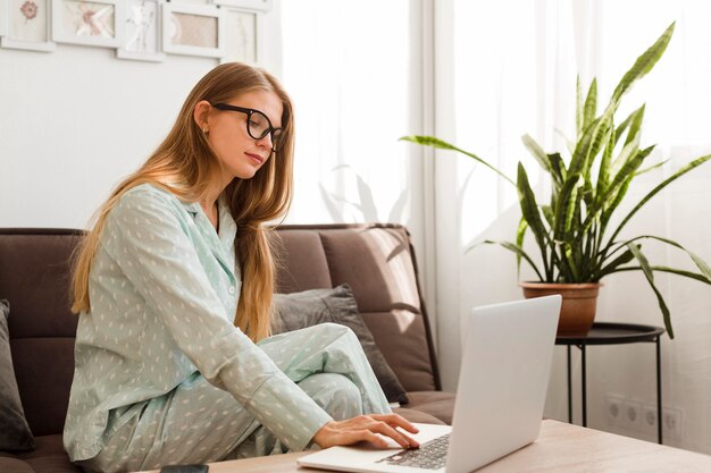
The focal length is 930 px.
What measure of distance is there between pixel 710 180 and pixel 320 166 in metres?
1.38

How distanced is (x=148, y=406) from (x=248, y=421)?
0.69 ft

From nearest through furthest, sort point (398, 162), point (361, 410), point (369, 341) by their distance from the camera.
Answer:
1. point (361, 410)
2. point (369, 341)
3. point (398, 162)

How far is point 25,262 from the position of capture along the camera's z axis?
2.47 m

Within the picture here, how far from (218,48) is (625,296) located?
1594 millimetres

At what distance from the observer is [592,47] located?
308 centimetres

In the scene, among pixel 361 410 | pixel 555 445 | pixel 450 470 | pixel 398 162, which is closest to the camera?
pixel 450 470

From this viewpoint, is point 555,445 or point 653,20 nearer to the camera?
point 555,445

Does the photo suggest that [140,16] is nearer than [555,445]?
No

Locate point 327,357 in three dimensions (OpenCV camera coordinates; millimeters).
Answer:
(-55, 238, 1823)

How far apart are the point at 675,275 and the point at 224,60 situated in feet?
5.42

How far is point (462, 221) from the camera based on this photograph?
11.7 ft

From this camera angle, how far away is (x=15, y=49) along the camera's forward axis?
9.21ft

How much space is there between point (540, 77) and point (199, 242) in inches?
69.8

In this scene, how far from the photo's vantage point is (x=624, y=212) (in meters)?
2.99

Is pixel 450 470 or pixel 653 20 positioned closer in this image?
pixel 450 470

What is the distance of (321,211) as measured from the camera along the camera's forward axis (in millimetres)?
3451

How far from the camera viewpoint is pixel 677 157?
9.23 feet

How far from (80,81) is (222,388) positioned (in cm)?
165

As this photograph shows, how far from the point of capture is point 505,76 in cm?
339

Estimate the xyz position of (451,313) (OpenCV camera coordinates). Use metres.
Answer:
(0.38, 0.30, 3.64)

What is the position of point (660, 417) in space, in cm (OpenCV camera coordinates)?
(88, 52, 268)

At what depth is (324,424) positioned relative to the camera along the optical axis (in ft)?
4.86
